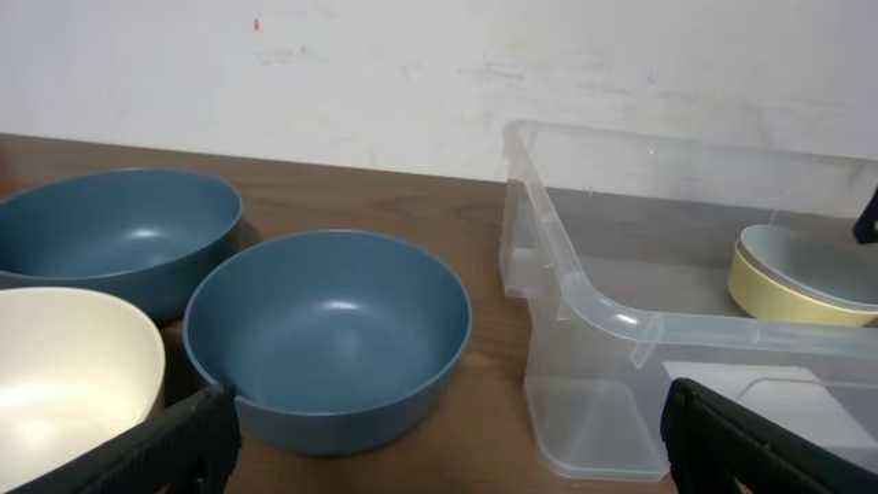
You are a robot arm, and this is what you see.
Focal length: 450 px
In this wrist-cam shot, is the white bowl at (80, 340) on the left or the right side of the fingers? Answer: Left
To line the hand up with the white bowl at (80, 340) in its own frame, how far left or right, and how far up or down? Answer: Left: 8.3 inches, down: 3.5 inches
